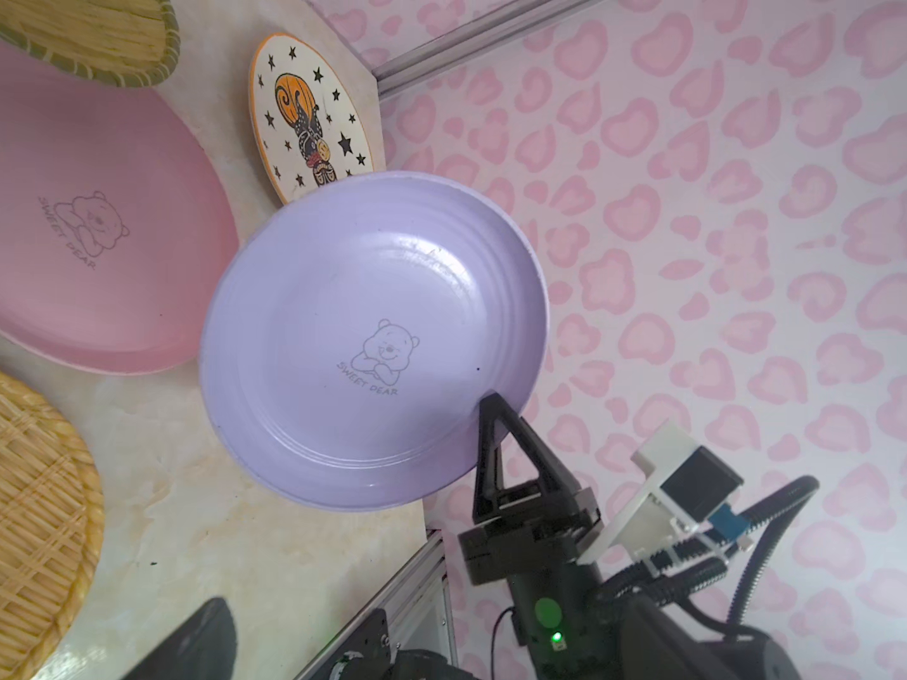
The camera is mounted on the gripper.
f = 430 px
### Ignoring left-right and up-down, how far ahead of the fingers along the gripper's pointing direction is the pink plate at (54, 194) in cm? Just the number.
22.5

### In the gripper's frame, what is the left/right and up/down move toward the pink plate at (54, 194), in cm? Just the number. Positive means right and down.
(-23.4, -6.5)

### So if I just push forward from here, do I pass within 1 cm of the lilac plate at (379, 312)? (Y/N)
N

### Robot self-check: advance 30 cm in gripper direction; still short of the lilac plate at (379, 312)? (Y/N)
N

